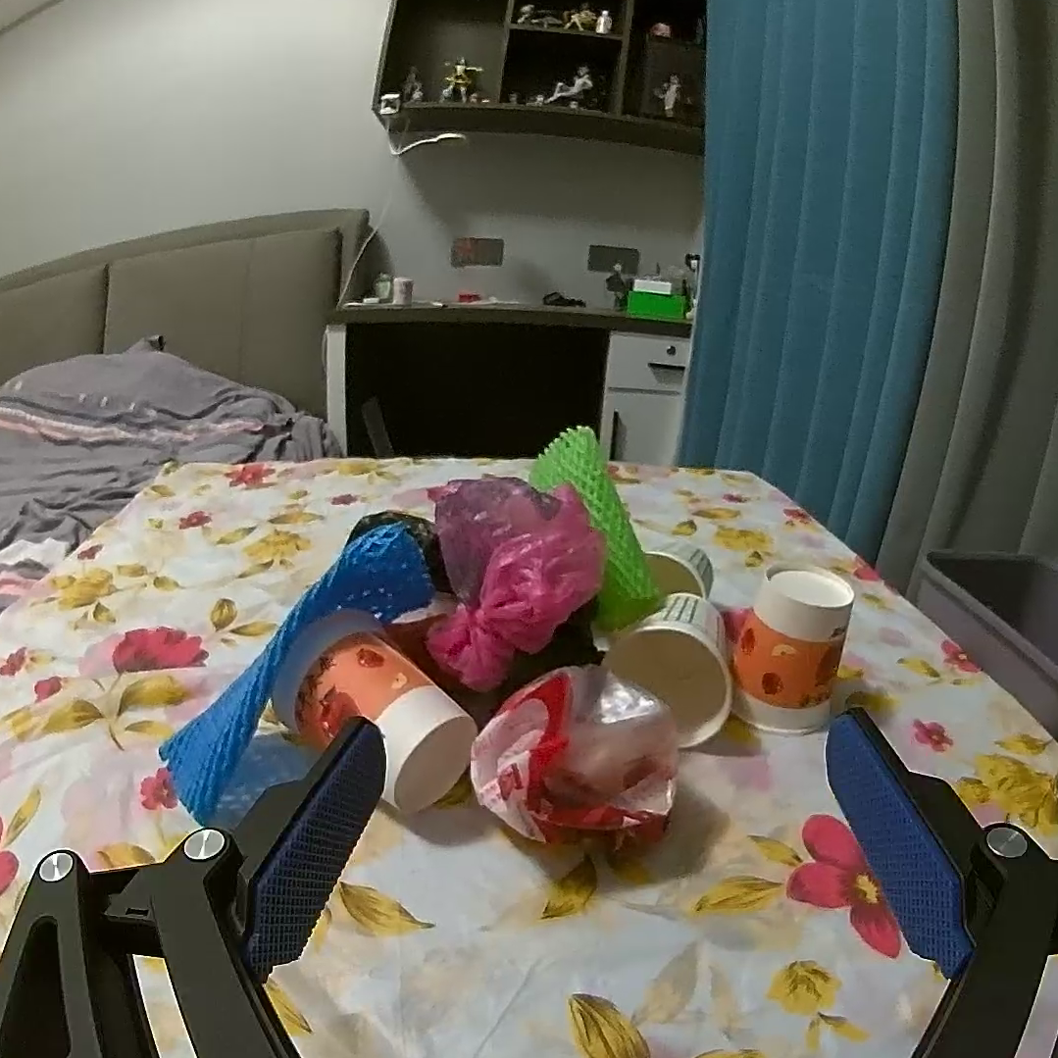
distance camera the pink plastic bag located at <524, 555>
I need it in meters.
The camera is 0.235 meters from the pink plastic bag located at <524, 555>.

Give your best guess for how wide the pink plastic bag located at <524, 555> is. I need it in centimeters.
About 6.2 centimeters, judging by the image.

